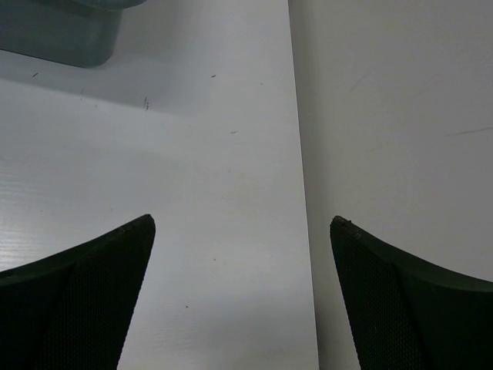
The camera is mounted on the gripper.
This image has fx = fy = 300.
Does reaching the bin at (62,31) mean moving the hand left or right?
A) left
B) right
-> A
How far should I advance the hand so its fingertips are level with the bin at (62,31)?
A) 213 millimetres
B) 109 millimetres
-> A
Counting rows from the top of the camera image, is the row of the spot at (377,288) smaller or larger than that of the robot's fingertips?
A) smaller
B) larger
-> B
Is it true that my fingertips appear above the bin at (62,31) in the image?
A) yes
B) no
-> B
